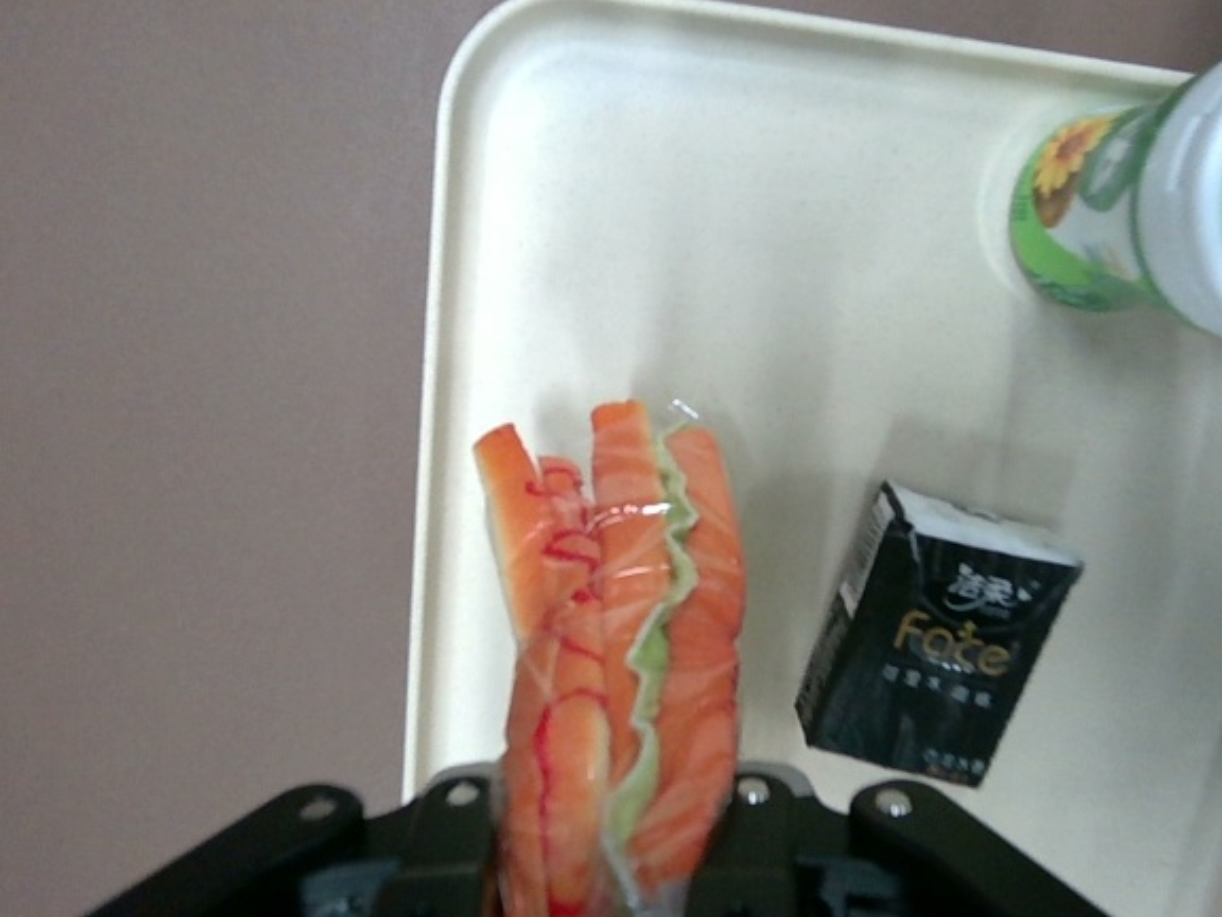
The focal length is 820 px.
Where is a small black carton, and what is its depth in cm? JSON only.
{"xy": [940, 631], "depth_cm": 21.1}
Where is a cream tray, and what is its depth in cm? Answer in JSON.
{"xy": [699, 206], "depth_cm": 21.2}
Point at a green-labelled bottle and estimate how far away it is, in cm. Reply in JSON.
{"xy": [1197, 198], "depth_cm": 13.5}
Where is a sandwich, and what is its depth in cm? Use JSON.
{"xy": [616, 650], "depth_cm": 13.1}
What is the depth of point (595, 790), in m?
0.115
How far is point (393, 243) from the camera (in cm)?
21.4
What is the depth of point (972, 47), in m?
0.200
